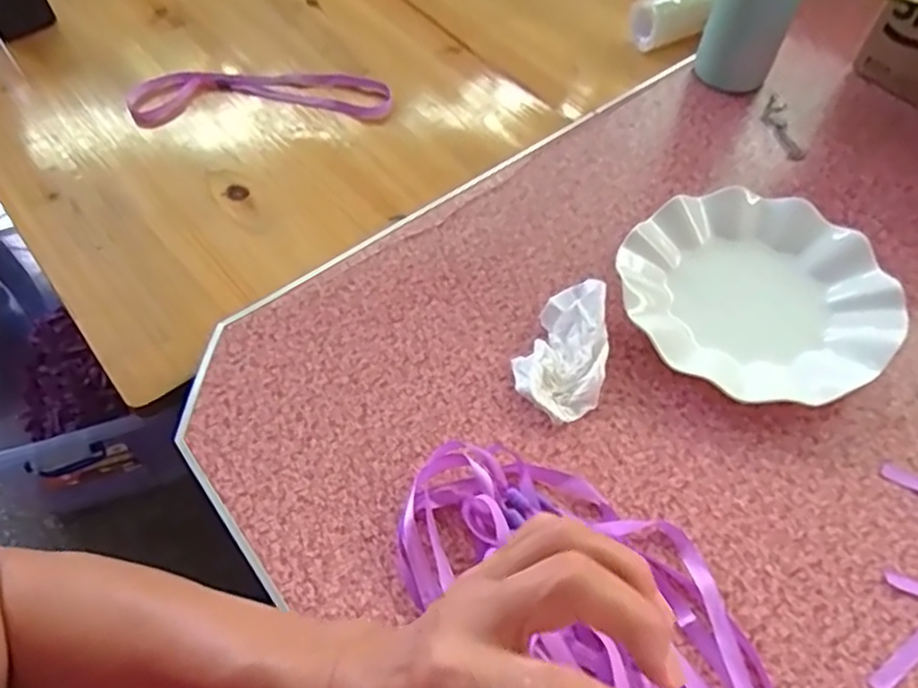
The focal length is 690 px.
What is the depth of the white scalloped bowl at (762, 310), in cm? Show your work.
Opposite edges: (623, 295), (905, 295)
Actual span: about 20.3 cm
Span in the image = 905 - 623 = 282 px
Distance from the camera = focal length * actual span / span in the image = 690 * 20.3 / 282 = 49.7 cm
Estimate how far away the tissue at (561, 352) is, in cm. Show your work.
Opposite edges: (605, 284), (535, 405)
Actual span: about 9.7 cm
Span in the image = sqrt((605 - 535)^2 + (405 - 284)^2) = 140 px
Distance from the camera = focal length * actual span / span in the image = 690 * 9.7 / 140 = 47.8 cm
